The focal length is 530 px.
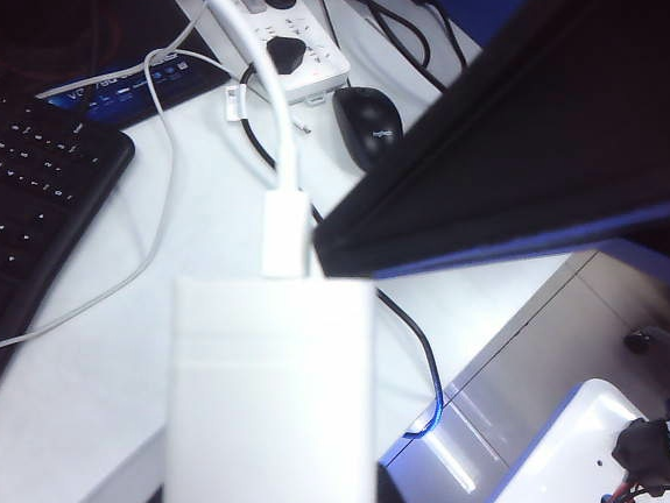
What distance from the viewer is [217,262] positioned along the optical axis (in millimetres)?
448

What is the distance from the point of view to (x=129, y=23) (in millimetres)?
524

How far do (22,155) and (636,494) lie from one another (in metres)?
0.58

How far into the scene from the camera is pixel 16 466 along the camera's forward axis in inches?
13.81

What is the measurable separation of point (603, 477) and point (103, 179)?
493mm

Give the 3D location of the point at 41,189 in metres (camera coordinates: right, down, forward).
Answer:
(-0.219, -0.046, 0.396)

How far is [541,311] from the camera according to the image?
1.47 meters

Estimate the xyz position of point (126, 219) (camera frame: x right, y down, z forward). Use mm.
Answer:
(-175, -27, 444)

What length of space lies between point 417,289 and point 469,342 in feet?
0.23

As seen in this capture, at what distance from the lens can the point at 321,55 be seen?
0.55m

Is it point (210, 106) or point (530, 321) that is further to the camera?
point (530, 321)

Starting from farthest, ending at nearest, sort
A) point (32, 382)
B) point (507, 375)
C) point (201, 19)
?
point (507, 375), point (201, 19), point (32, 382)

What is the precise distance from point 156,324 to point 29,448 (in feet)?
0.38

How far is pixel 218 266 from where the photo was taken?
447 mm

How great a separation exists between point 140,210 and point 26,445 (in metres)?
0.20

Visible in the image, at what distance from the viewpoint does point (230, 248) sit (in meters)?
0.46

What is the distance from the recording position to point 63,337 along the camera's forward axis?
0.39 meters

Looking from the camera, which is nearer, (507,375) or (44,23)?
(44,23)

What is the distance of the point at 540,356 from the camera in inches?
55.31

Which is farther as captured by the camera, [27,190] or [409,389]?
[409,389]

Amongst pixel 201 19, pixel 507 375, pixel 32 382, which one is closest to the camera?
pixel 32 382

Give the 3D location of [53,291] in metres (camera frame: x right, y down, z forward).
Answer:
(-0.214, 0.031, 0.404)

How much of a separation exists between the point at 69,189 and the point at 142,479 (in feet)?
0.73
